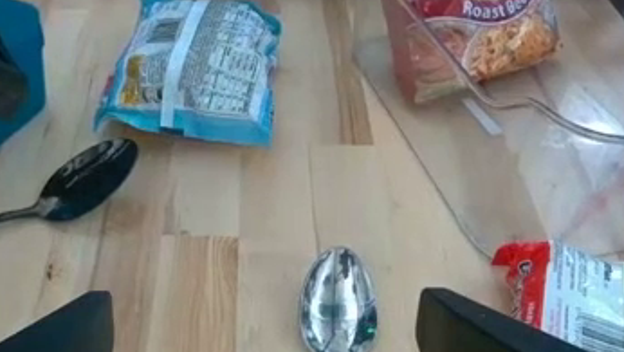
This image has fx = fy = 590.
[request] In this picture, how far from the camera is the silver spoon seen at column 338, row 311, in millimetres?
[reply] 282
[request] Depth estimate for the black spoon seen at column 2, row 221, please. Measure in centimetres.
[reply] 31.7
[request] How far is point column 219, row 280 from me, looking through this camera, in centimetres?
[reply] 30.9
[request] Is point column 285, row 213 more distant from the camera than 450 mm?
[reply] no
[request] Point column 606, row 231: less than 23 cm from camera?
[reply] no
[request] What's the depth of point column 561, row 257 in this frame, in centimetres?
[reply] 30.1
